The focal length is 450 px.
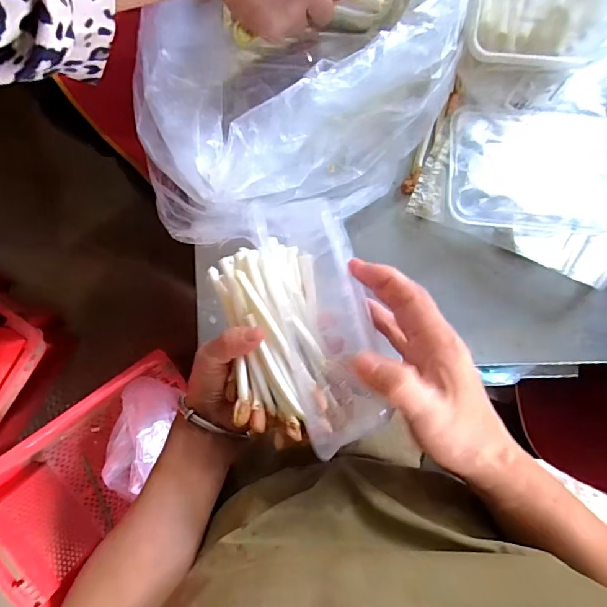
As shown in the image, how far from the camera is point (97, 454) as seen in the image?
1.25m

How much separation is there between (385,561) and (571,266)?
34.2 cm

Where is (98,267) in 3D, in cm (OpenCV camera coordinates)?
(-61.8, -9.9, 132.8)

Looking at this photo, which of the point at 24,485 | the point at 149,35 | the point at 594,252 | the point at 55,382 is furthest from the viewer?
the point at 55,382

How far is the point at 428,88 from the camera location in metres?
0.40

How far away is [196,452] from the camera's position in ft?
1.10

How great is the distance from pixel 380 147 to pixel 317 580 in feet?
1.10

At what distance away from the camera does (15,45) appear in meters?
0.32

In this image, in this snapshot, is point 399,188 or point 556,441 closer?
point 399,188

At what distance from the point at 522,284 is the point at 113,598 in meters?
0.45

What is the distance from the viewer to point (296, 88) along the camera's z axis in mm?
342

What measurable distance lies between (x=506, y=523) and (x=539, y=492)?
42mm

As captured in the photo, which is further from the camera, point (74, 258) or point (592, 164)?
point (74, 258)

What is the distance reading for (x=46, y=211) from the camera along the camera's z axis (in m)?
1.26

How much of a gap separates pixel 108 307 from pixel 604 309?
1.26m

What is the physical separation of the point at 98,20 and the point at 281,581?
0.38 meters

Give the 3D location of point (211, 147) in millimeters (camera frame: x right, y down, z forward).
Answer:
(-79, -127, 389)

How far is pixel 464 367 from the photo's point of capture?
0.27 meters

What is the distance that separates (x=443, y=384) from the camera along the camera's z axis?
0.26 meters

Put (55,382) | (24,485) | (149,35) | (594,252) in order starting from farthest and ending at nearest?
(55,382)
(24,485)
(594,252)
(149,35)

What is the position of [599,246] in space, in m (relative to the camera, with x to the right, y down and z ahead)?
(0.275, -0.049, 0.451)

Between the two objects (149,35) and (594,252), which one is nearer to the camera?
(149,35)

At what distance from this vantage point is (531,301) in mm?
474
